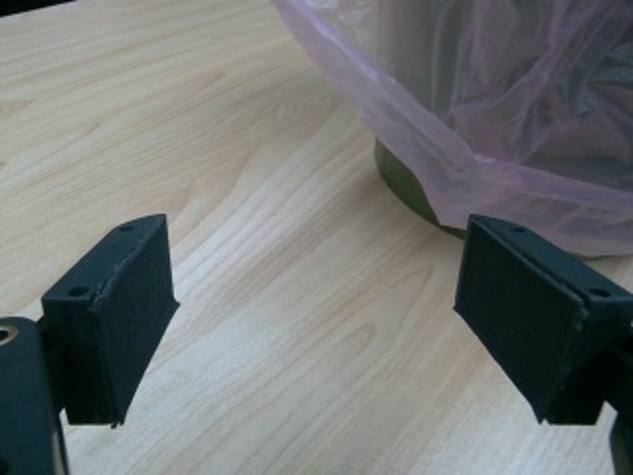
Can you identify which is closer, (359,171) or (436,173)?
(436,173)

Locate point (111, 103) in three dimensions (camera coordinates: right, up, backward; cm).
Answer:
(-14.9, 9.7, -30.0)

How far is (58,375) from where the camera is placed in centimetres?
6.8

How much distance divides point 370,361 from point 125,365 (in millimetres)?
118

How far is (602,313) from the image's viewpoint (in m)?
0.07

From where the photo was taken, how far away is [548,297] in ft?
0.26

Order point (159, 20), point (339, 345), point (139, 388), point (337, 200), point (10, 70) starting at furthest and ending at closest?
1. point (159, 20)
2. point (10, 70)
3. point (337, 200)
4. point (339, 345)
5. point (139, 388)

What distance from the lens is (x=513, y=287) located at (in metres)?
0.09

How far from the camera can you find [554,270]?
0.08m

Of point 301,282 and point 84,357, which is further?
point 301,282

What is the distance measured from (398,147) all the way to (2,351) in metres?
0.18

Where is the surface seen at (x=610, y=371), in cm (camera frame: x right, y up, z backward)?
(4.8, -2.2, -7.5)

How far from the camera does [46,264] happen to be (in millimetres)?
194

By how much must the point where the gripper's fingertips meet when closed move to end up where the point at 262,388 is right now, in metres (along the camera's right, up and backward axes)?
(-0.022, -0.051, -0.050)

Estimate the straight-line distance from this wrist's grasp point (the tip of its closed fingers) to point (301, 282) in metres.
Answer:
0.09

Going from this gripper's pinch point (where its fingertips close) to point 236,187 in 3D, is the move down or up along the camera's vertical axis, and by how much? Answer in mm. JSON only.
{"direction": "up", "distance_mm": 37}

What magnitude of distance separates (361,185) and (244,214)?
0.239 ft

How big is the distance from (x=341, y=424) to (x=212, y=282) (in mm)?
84

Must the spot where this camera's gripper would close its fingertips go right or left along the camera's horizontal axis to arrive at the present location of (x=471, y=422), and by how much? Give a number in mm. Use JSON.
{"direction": "right", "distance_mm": 57}

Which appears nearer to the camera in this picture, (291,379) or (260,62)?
(291,379)

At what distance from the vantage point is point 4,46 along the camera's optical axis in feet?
1.16

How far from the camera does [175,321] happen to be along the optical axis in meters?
0.18

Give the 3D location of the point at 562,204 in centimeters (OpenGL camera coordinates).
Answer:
(11.0, 1.5, -20.0)

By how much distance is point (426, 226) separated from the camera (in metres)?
0.24

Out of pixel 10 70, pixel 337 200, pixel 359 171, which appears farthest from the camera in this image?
pixel 10 70

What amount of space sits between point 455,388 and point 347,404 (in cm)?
4.4

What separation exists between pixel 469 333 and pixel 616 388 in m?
0.12
